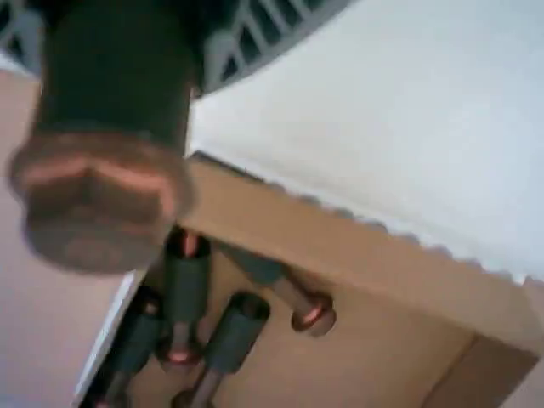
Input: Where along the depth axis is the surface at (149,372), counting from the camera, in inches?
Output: 11.0 inches
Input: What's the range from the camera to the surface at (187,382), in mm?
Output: 278 millimetres
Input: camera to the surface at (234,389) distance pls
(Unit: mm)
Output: 276 millimetres
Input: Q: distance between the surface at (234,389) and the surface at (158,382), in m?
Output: 0.054 metres
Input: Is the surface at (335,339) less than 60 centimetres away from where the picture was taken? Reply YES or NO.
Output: YES
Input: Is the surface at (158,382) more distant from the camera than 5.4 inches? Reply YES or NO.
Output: YES
